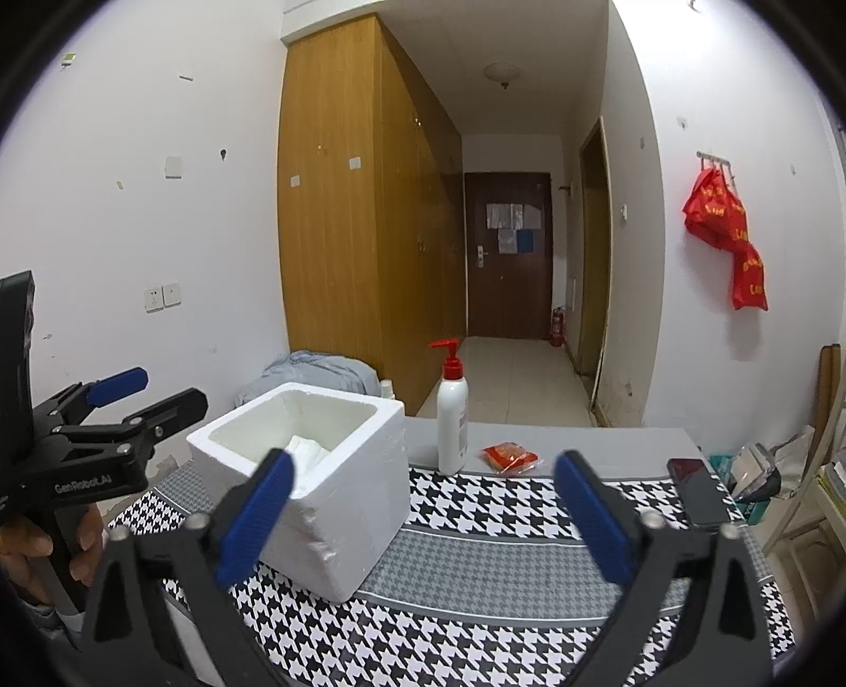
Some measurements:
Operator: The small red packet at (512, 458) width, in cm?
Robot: 6 centimeters
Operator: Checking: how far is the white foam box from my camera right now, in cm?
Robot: 25 centimeters
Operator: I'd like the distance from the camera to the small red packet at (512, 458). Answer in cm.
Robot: 45 centimeters
